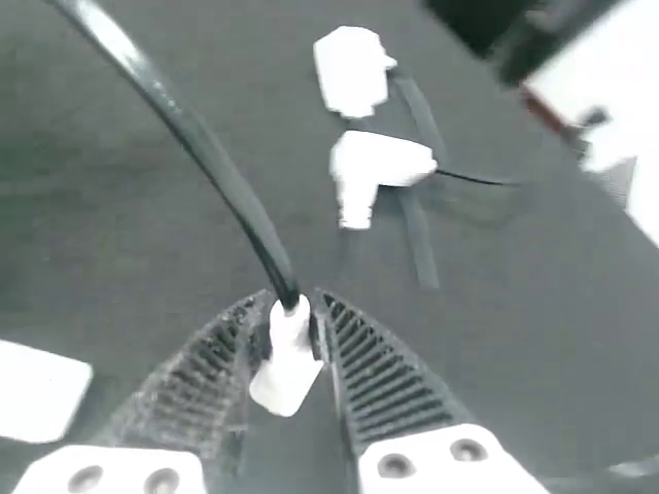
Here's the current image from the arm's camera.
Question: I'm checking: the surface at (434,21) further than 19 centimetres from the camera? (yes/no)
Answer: yes

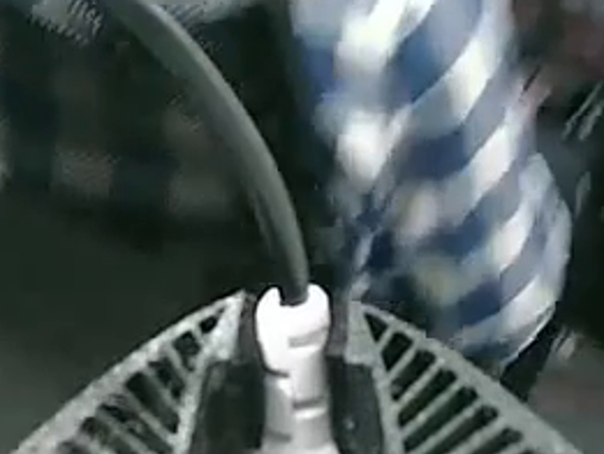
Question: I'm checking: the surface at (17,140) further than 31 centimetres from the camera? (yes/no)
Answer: yes

